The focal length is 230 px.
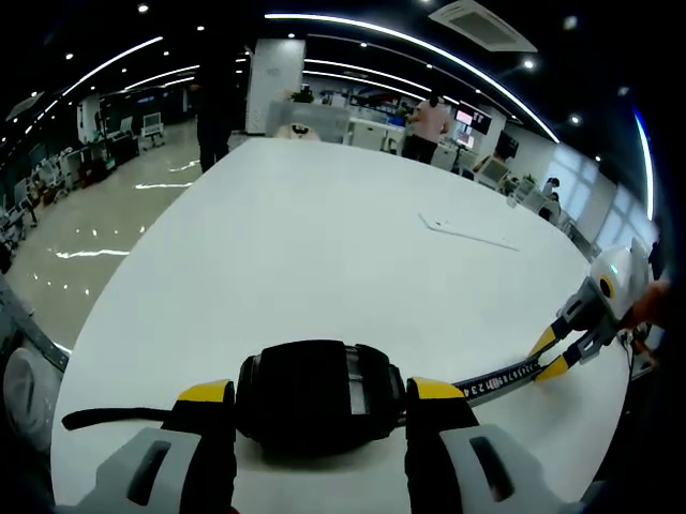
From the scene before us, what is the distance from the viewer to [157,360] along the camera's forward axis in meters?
0.137

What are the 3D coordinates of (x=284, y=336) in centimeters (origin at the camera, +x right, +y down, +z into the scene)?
(-3.7, 5.5, 18.1)

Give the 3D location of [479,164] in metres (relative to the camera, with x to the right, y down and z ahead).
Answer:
(2.008, -1.422, 2.312)

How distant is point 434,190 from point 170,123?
665.9cm

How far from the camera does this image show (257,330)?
181 mm

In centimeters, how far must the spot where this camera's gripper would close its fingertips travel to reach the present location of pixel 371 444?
7.0

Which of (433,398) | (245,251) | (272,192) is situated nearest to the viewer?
(433,398)

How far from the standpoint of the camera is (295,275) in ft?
0.772

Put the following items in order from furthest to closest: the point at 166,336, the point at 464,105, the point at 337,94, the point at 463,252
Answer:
the point at 337,94 → the point at 464,105 → the point at 463,252 → the point at 166,336

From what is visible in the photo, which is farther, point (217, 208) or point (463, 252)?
point (463, 252)

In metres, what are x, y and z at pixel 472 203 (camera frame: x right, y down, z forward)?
(0.437, -0.204, 0.577)

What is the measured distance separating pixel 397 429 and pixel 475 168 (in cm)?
332.6

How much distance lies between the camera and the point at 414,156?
104.09 inches

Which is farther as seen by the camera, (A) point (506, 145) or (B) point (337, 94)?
(B) point (337, 94)

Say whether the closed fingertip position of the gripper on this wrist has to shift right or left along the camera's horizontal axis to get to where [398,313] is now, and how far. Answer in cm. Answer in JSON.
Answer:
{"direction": "right", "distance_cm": 6.6}

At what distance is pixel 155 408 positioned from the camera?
0.108 meters

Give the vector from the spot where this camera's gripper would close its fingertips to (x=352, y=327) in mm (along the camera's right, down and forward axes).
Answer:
(17, -8, 84)

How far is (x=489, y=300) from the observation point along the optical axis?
0.259 meters

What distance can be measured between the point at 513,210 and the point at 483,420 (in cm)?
99.2

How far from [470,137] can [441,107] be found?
1.100 m

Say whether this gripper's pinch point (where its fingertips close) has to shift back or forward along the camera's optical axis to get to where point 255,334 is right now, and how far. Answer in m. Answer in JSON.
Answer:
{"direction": "forward", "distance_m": 0.062}

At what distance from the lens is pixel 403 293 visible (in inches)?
9.53

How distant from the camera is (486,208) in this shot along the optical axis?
0.592 meters

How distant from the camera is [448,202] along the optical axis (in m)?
0.515

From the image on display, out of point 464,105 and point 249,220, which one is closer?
point 249,220

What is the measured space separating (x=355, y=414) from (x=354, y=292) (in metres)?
0.165

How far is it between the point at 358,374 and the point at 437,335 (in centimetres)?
15.9
